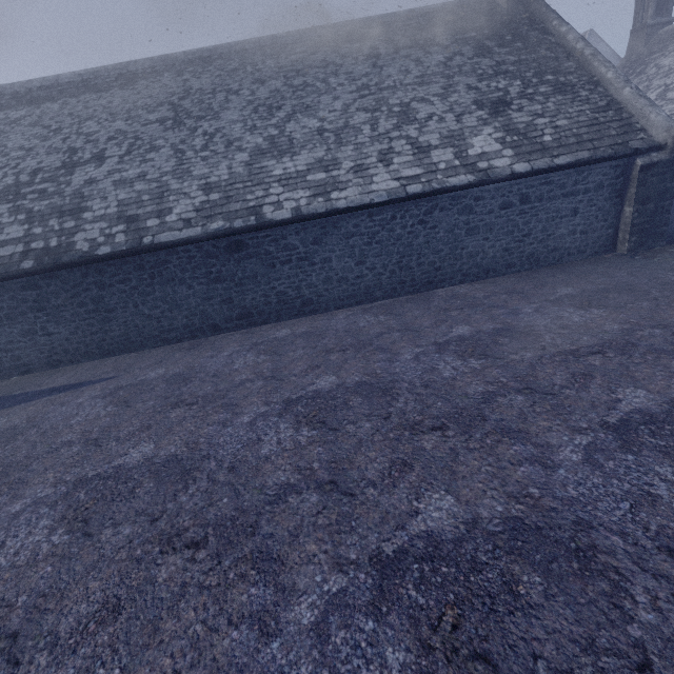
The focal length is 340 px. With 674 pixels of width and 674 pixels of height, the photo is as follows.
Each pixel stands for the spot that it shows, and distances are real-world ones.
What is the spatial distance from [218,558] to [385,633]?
185 cm

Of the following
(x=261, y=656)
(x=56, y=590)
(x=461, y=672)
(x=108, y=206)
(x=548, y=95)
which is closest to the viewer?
(x=461, y=672)

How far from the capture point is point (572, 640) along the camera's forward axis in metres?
2.46

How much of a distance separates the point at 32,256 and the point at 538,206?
1418 centimetres

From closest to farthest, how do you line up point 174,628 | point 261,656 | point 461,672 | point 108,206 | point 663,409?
point 461,672 → point 261,656 → point 174,628 → point 663,409 → point 108,206

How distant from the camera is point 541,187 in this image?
9664mm

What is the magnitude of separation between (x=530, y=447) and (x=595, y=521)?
40.9 inches

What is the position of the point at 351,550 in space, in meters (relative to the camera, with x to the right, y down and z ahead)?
(0.14, 2.13, 3.37)

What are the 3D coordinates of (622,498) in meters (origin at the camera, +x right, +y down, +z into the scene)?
(2.85, 1.61, 3.36)

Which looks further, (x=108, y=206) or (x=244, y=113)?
(x=244, y=113)

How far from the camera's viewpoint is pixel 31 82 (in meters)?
12.5

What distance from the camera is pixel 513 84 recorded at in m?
10.8

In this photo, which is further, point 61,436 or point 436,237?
point 436,237

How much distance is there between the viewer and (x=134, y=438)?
5.90 metres

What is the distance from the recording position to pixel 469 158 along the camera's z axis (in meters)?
9.60

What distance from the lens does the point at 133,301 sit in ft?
31.6

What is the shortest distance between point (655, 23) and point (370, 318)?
31.1 m

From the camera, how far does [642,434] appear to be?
4.02 meters

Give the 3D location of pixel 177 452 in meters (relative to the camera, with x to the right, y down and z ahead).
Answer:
(-2.52, 1.82, 5.33)

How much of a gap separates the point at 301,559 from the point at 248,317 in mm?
7704

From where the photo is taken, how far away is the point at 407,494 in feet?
12.6

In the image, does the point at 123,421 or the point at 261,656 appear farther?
the point at 123,421

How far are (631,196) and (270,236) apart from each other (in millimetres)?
10511
